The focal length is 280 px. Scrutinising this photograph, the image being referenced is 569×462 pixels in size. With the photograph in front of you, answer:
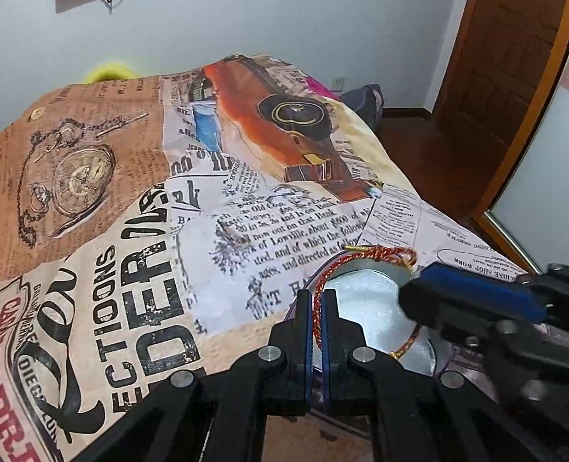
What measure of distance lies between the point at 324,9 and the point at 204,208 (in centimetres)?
136.4

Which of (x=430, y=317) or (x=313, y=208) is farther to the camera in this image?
(x=313, y=208)

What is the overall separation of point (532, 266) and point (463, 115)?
1.19 m

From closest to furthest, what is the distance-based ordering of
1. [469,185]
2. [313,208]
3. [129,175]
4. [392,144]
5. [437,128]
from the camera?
[313,208] → [129,175] → [469,185] → [392,144] → [437,128]

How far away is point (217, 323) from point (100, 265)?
0.373ft

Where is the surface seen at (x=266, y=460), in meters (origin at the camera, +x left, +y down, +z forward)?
(0.014, 0.127, 0.119)

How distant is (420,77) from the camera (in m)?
1.63

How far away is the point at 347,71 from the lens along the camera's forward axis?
4.695 feet

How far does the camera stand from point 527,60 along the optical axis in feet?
3.05

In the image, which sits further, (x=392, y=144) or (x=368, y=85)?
(x=392, y=144)

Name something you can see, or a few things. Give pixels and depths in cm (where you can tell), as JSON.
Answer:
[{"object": "printed bedspread", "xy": [143, 253], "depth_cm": 19.6}, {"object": "red-and-gold braided bracelet", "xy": [376, 254]}, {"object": "wooden door", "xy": [514, 45], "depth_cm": 95.9}, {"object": "purple heart-shaped tin", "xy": [365, 299], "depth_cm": 17.0}]

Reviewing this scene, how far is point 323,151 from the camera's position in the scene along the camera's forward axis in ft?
1.67

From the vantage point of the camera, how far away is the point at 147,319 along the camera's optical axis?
167mm

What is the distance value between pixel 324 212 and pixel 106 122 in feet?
1.43

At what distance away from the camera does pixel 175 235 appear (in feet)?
0.68

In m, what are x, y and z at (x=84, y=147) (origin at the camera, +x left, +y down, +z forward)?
(0.350, -0.139, 0.382)

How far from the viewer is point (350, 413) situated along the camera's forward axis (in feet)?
0.21

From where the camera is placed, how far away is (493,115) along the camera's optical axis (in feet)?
4.29
